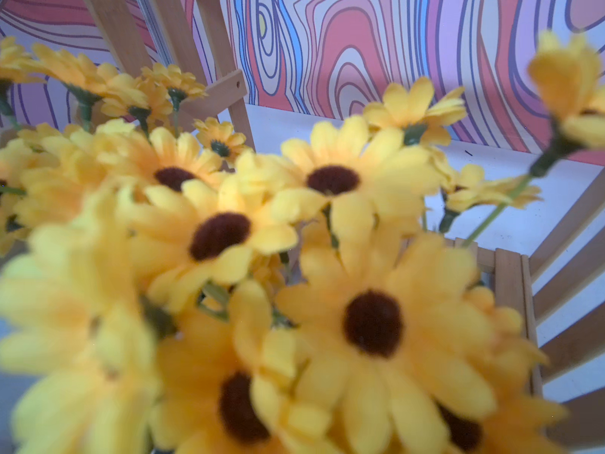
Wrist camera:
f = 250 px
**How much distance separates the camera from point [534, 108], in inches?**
Depth: 14.1 in.

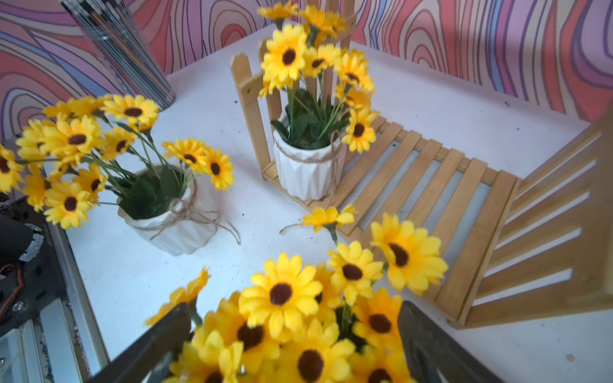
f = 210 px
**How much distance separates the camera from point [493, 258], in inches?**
Depth: 9.0 in.

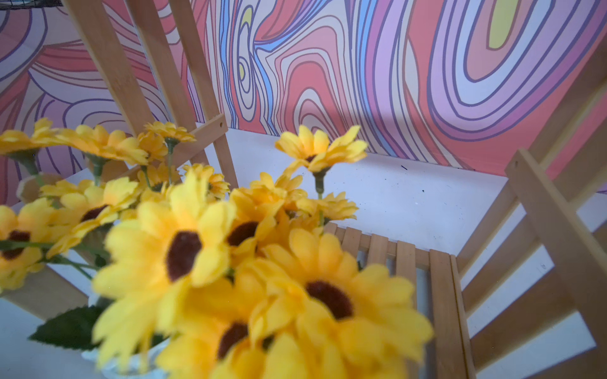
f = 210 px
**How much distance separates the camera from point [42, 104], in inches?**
Depth: 17.3 in.

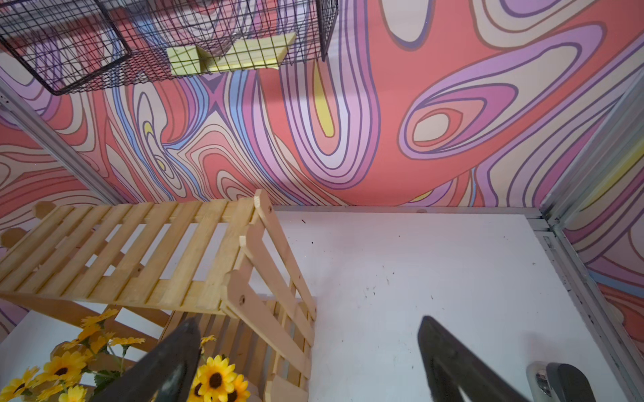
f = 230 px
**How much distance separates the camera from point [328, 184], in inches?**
Depth: 22.7 in.

